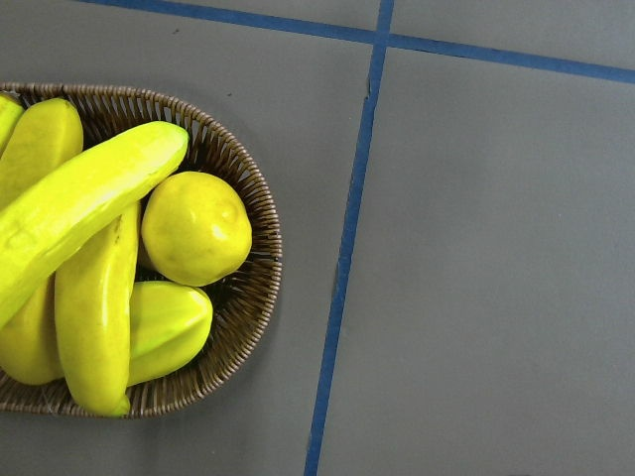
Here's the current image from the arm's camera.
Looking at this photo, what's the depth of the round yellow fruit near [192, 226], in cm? about 28.5 centimetres
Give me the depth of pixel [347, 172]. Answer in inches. about 14.1 inches
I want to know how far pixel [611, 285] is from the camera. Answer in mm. about 355 millimetres
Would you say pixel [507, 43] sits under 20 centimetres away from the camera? nope
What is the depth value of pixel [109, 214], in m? about 0.253 metres
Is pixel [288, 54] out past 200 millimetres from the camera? yep
